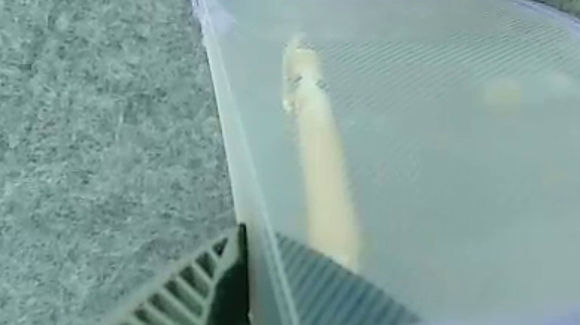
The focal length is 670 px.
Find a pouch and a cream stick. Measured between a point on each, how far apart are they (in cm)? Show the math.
Pouch: pixel (500, 167), depth ≈ 18.5 cm
Cream stick: pixel (322, 152), depth ≈ 17.9 cm
Offset in the image plane ≈ 4.9 cm
Depth offset = 18.5 − 17.9 = 0.6 cm
Straight-line distance = √(offset in the image plane² + depth offset²) = √(4.9² + 0.6²) = 4.9 cm
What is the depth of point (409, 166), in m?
0.180
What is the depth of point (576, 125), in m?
0.198
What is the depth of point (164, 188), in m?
0.258
